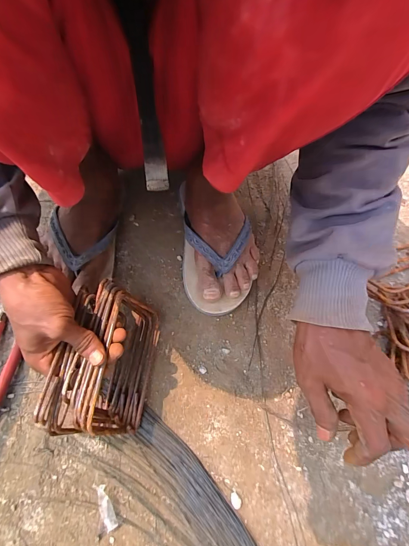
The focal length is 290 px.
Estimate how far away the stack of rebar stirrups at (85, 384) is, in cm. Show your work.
Opposite edges: (110, 280), (55, 435)
Actual span ~ 19.1 cm
Span in the image = sqrt((110 - 55)**2 + (435 - 280)**2) = 164 px
Distance = focal length * actual span / span in the image = 290 * 19.1 / 164 = 33.8 cm
